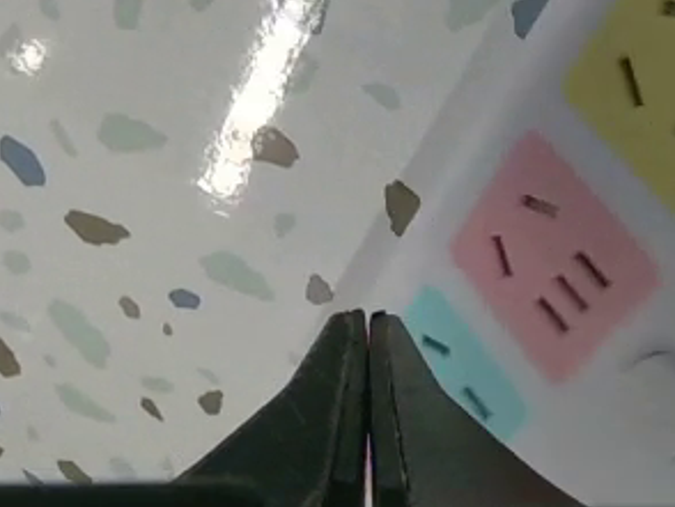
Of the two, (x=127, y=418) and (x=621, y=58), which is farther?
(x=127, y=418)

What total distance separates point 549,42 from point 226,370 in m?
0.142

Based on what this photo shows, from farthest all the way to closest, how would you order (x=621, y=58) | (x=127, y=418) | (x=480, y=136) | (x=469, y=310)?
(x=127, y=418) > (x=469, y=310) > (x=480, y=136) > (x=621, y=58)

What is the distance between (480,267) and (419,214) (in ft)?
0.064

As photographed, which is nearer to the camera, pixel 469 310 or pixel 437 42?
pixel 437 42

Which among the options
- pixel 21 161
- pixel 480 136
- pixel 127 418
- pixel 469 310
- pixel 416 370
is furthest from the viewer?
pixel 127 418

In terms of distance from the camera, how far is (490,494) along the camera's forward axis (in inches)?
3.24

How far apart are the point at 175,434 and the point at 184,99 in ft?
0.424

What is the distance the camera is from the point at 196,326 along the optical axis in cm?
26.0

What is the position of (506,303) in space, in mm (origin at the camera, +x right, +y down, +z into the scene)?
(41, 12, 217)

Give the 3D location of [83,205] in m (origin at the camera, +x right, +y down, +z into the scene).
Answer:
(-0.068, -0.013, 0.244)

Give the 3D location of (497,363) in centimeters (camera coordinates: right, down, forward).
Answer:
(4.1, 2.8, 22.9)

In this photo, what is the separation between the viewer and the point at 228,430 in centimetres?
28.6

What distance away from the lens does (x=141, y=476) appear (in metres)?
0.320

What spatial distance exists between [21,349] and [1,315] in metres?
0.015

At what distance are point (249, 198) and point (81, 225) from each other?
0.182ft

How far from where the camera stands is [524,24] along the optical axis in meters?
0.171

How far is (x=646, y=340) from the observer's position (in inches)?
8.22

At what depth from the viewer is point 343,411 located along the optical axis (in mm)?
107

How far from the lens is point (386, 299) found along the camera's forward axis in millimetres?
229

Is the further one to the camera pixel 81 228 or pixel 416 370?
pixel 81 228

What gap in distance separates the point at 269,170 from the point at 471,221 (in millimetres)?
49

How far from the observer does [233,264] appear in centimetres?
23.9
